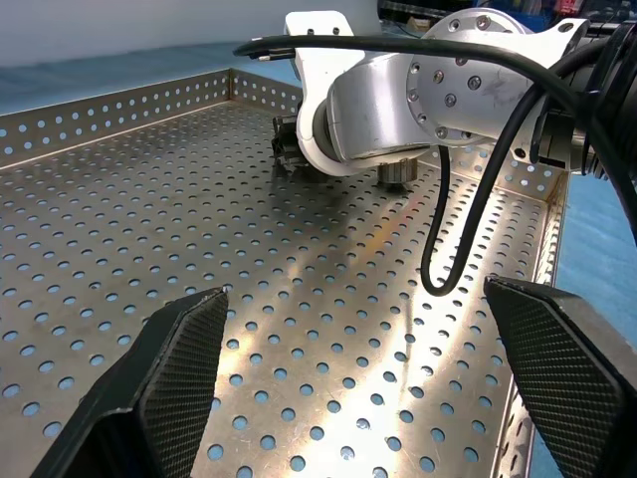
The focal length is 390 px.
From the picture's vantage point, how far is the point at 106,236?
0.274 meters

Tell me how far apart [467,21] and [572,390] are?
0.191 metres

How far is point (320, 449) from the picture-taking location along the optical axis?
181 mm

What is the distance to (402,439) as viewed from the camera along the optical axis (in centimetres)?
18.9

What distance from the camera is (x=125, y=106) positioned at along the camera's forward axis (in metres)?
0.397

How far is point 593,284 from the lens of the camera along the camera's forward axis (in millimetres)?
298

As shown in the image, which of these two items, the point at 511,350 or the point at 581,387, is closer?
the point at 581,387

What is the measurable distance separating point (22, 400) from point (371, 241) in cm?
23.1

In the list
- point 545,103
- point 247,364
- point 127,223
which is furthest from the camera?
point 127,223

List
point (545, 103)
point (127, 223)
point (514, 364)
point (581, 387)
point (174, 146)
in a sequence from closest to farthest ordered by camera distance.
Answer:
point (581, 387) < point (514, 364) < point (545, 103) < point (127, 223) < point (174, 146)

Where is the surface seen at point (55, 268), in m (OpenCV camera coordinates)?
(-0.167, 0.017, 0.245)

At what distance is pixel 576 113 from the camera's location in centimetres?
15.1

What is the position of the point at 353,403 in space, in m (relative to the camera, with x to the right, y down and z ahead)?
(0.017, 0.083, 0.200)

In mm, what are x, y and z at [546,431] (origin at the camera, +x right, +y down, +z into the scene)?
(45, 38, 78)

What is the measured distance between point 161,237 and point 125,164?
0.112 m

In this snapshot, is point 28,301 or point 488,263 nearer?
point 28,301

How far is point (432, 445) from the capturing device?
0.190m

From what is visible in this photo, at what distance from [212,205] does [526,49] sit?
9.31 inches

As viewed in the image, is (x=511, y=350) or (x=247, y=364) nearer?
(x=511, y=350)

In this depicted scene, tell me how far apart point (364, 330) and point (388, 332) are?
1.5 centimetres

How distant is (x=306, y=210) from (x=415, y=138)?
0.128 meters

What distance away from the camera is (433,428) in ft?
0.644

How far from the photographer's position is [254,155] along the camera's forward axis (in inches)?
15.54
